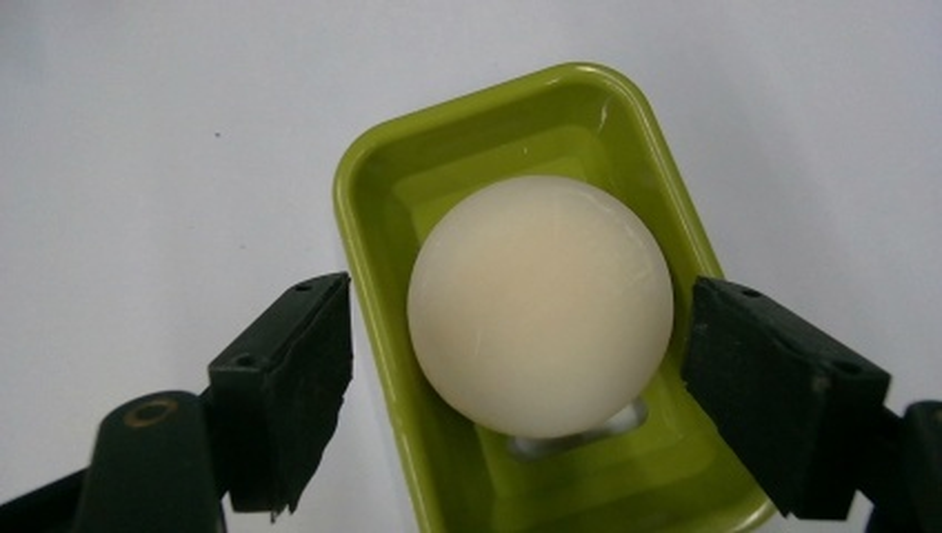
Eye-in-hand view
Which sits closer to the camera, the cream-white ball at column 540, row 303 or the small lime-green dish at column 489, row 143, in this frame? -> the cream-white ball
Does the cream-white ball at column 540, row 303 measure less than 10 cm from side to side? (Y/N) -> Y
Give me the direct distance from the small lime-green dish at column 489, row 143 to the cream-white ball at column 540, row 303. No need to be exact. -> 6 cm
